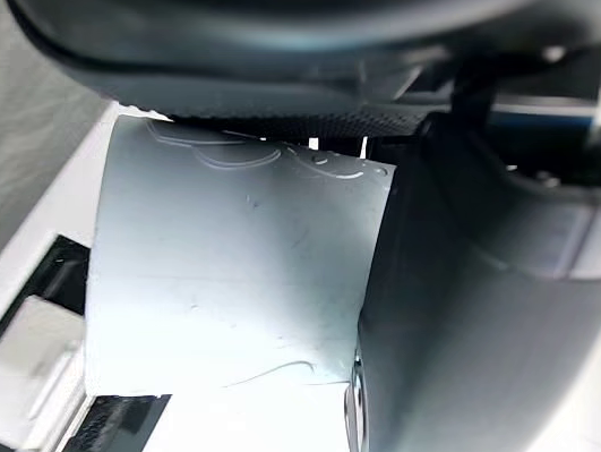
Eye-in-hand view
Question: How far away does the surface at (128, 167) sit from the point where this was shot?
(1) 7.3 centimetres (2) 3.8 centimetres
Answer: 1

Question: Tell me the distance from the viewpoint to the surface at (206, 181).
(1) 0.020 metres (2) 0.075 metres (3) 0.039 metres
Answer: 2

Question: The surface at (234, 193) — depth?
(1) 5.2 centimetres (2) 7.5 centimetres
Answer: 2

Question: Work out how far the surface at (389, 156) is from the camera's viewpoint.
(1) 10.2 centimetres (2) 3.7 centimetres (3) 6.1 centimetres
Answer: 1

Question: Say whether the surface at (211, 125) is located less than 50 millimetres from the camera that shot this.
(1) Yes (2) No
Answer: 2

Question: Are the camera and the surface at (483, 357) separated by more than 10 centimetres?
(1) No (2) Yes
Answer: 1

